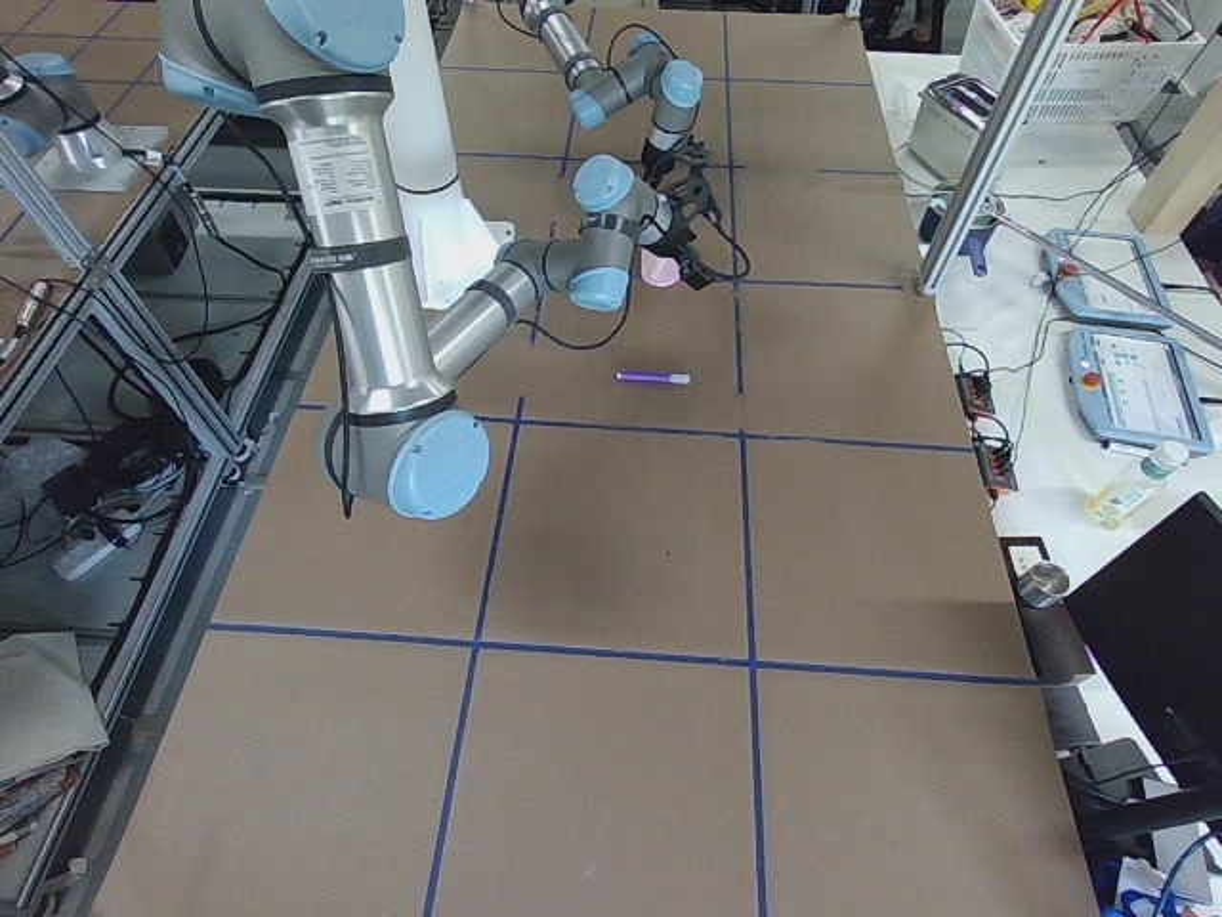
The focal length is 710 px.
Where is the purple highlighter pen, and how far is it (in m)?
(644, 377), 1.307 m
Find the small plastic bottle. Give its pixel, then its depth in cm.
(1117, 499), 119.2 cm
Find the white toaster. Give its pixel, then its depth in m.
(953, 111), 1.769 m
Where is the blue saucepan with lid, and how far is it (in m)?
(980, 228), 1.642 m
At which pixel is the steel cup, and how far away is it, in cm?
(1045, 585), 109.3 cm
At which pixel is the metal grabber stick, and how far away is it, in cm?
(1190, 325), 151.2 cm
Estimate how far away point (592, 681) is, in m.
0.998
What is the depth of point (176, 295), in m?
2.488
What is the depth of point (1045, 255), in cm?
165.6
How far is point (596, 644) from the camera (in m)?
1.026
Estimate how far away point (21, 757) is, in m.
1.488
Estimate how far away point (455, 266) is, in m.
1.428
